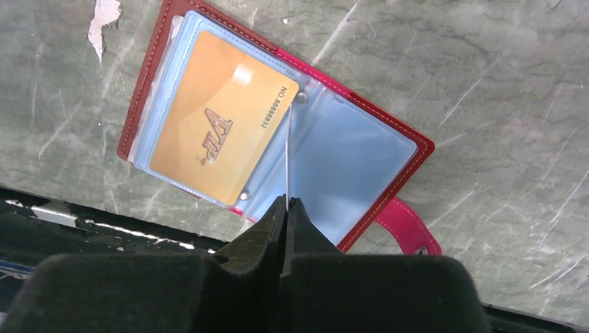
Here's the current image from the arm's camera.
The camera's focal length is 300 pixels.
The real-world width of the gold card near 234,97 is close to 5.4 cm.
Between the gold card near 234,97 and the red card holder near 389,211, the nearer to the camera turns out to be the gold card.
